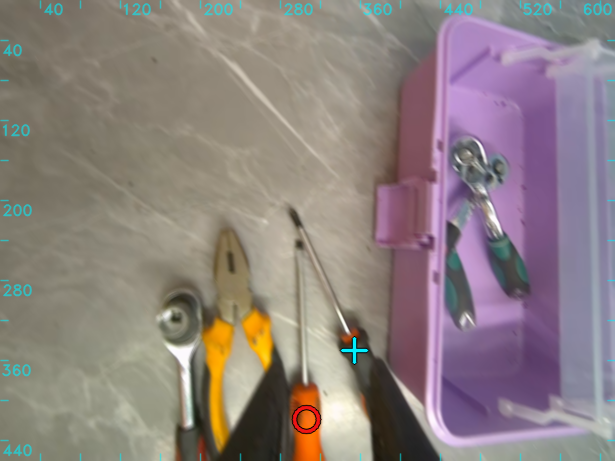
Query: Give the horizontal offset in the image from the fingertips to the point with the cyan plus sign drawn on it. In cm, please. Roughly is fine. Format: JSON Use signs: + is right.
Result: {"right_cm": 2}
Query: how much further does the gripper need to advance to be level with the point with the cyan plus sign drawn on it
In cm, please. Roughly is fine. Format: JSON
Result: {"estimate_cm": 9}
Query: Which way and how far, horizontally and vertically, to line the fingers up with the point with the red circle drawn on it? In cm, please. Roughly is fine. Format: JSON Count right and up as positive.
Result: {"right_cm": -1, "up_cm": -13}
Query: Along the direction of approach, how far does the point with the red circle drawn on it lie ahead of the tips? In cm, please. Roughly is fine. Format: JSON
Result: {"estimate_cm": 6}
